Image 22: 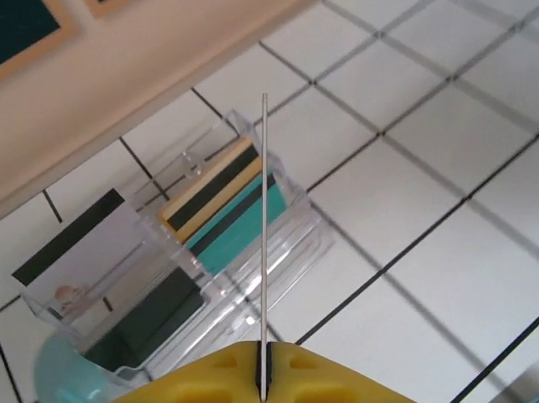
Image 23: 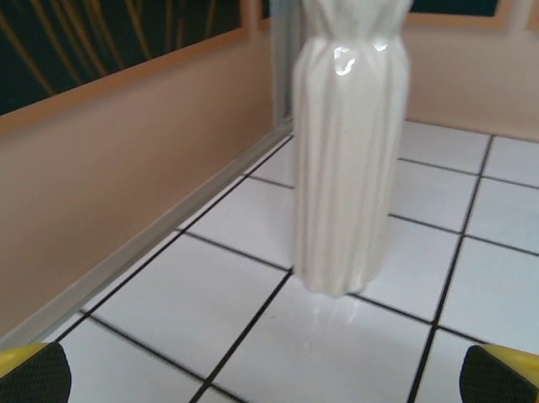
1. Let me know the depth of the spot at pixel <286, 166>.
16.6 inches
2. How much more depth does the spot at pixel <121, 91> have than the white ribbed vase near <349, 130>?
5.6 inches
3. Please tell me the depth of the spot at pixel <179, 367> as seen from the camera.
9.0 inches
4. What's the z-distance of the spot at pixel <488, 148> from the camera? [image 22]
14.8 inches
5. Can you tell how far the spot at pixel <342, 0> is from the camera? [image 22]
20.0 inches
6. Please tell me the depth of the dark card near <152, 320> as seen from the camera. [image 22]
11.1 inches
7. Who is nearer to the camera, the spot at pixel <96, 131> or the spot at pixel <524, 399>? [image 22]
the spot at pixel <524, 399>
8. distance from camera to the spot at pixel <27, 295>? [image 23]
12.0 inches
